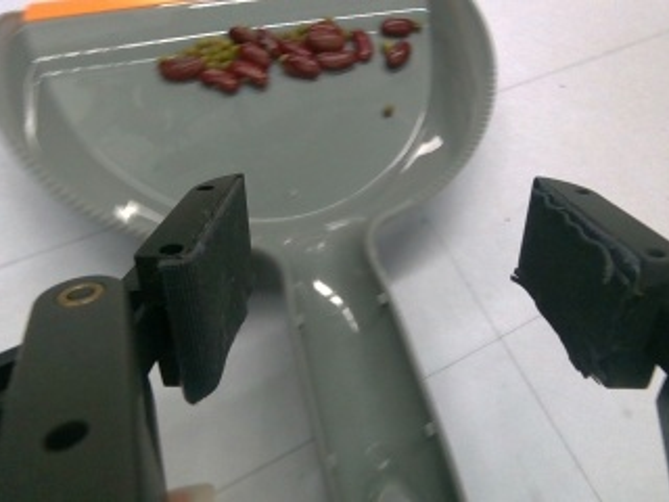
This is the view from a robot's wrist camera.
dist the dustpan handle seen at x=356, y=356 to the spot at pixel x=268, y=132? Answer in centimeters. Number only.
9.4
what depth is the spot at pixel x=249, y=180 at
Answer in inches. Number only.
6.8
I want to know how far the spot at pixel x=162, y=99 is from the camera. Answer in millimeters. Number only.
184
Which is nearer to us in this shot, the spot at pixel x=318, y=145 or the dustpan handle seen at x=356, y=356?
dustpan handle seen at x=356, y=356
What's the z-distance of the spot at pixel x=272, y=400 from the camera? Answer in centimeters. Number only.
14.0
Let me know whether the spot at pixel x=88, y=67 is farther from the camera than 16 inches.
No.
